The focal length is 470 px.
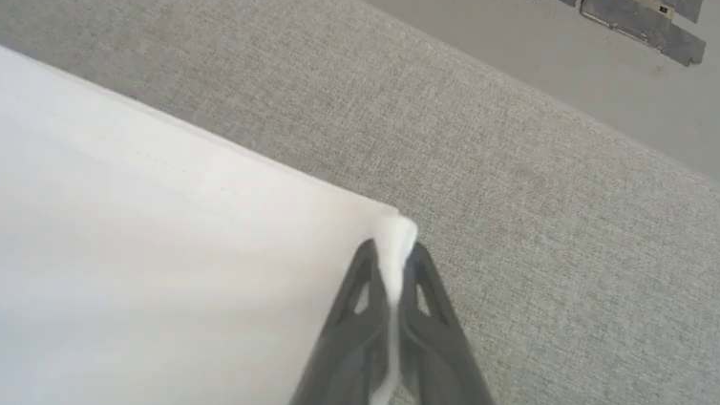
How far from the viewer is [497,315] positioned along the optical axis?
5.41 inches

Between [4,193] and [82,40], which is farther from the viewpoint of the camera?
[82,40]

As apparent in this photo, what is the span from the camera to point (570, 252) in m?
0.146

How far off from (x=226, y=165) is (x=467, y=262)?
0.078m

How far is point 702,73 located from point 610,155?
1.680 ft

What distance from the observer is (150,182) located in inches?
5.38

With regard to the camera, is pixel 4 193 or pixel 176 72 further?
pixel 176 72

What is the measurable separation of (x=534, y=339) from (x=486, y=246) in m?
0.030

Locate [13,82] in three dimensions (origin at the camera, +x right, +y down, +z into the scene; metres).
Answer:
(-0.104, -0.036, 0.142)

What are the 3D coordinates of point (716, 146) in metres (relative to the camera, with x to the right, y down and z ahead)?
(0.404, -0.063, 0.512)

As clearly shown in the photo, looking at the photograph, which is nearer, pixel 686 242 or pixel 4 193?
pixel 4 193

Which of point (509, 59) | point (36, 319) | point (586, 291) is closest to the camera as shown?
point (36, 319)

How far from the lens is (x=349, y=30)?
0.167 metres

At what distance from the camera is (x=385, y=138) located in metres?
0.152

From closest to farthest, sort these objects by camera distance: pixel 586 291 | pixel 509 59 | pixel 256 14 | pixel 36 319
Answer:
pixel 36 319
pixel 586 291
pixel 256 14
pixel 509 59

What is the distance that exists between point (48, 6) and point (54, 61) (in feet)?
0.069

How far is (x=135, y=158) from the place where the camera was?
0.455 ft

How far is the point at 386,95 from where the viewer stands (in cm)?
15.9

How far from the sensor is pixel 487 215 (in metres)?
0.146

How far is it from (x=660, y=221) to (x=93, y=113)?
185 mm

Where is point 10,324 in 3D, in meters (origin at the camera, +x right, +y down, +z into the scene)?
(-0.087, 0.030, 0.117)

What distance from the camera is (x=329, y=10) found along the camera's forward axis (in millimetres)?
169

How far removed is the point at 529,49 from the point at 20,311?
540mm
